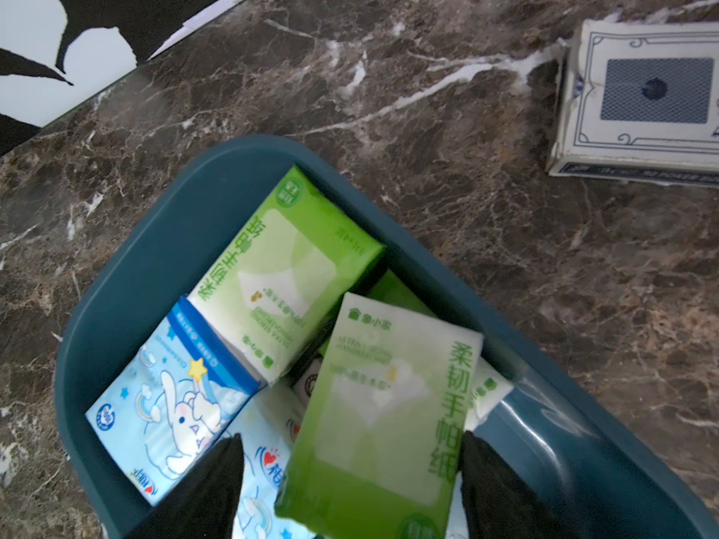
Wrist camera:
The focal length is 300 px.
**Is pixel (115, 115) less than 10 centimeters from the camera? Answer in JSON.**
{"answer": false}

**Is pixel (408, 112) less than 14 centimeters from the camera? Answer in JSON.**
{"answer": false}

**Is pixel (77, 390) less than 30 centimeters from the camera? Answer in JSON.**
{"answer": true}

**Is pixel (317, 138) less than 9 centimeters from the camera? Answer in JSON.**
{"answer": false}

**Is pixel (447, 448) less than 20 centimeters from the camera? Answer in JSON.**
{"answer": true}

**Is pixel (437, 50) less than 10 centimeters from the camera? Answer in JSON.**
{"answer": false}

